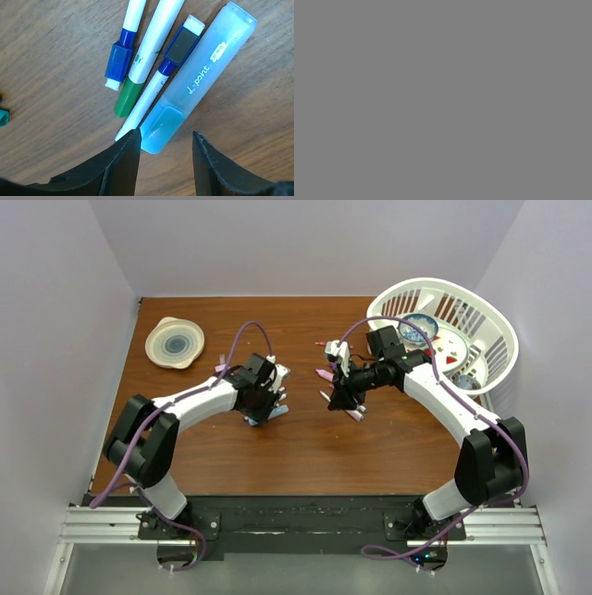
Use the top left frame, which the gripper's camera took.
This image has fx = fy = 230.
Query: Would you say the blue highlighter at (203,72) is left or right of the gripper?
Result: right
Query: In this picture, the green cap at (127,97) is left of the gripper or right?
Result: left
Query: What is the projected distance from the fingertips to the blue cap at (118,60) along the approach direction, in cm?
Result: 2.9
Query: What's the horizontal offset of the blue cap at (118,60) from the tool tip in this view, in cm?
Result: left by 2.9
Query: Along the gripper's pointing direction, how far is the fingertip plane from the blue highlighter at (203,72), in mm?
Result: 24
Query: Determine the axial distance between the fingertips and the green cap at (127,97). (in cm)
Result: 2.2
